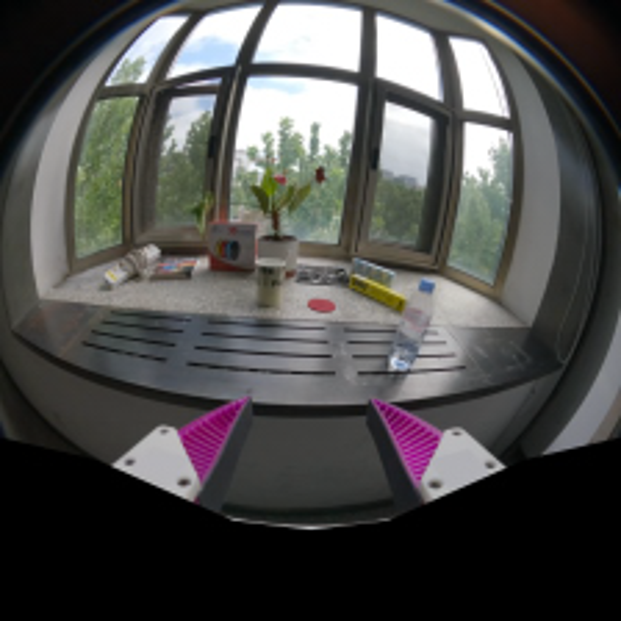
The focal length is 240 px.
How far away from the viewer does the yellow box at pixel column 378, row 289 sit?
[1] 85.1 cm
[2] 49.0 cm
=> 1
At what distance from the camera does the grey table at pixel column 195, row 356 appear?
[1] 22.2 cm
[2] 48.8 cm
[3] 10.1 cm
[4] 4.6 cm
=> 2
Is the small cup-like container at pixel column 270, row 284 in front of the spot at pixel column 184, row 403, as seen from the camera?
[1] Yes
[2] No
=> 2
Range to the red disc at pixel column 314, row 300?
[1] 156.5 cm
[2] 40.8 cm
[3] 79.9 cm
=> 3
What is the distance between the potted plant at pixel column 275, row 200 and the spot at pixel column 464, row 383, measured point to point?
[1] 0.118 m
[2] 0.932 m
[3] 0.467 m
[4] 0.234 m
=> 2
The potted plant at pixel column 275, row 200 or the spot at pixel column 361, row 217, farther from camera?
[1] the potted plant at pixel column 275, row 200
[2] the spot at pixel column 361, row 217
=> 2
